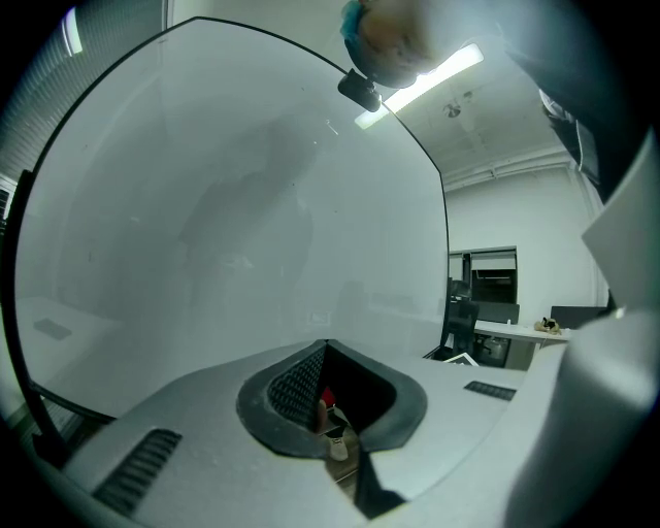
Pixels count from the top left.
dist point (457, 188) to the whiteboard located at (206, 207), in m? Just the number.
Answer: 3.217
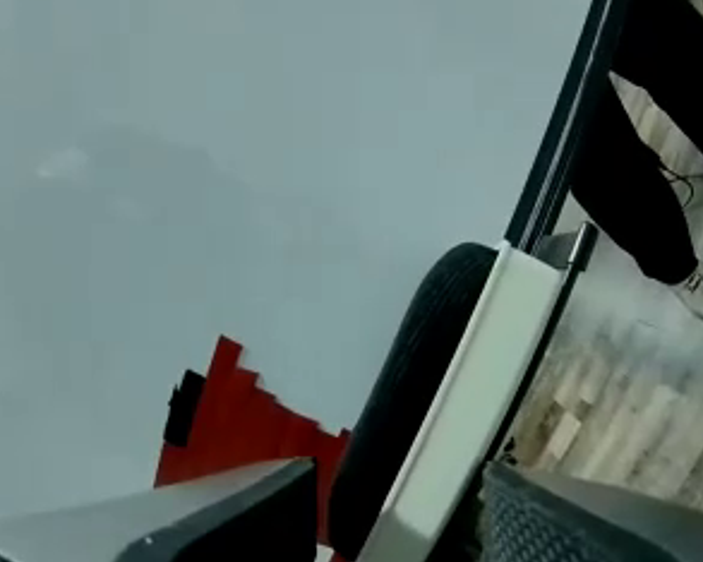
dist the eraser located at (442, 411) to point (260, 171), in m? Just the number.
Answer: 0.098
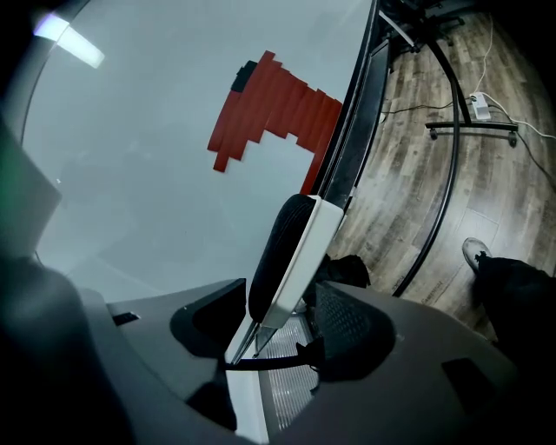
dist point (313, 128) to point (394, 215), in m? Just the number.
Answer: 0.876
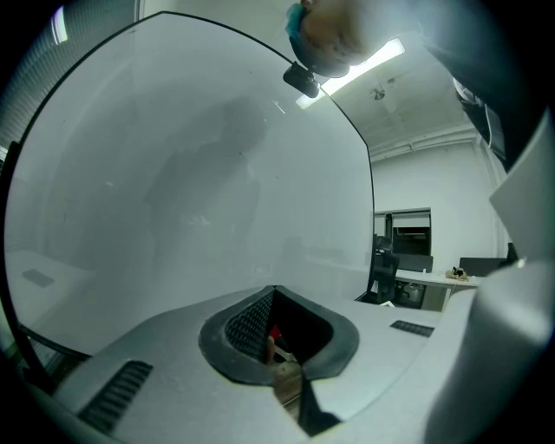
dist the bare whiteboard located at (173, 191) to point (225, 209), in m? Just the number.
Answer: 0.068
